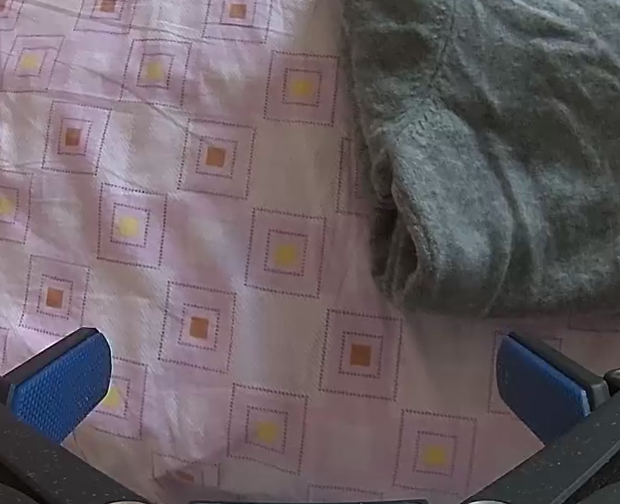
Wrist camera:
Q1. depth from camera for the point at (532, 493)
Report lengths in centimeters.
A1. 6.4 centimeters

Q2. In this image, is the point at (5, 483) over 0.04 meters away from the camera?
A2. yes

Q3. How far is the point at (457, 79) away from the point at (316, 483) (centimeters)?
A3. 18.8 centimeters

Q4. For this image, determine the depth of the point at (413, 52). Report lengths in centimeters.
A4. 26.7 centimeters

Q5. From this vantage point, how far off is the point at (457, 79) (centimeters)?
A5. 26.3 centimeters

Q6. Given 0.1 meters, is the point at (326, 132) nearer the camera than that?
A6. no

